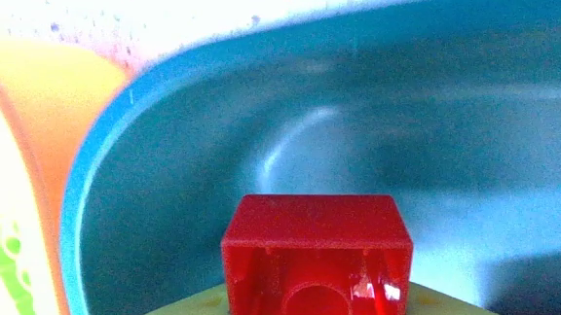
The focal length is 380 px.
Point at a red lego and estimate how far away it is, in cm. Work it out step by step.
Location: (317, 264)
Edges: (228, 293), (406, 293)
Size in pixels = 406 - 228 = 178 px
Real size ≈ 3.2 cm
Depth = focal length · real size / size in pixels = 380 · 3.2 / 178 = 6.8 cm
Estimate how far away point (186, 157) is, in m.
0.09
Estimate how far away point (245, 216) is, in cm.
7.4
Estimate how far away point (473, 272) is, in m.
0.12
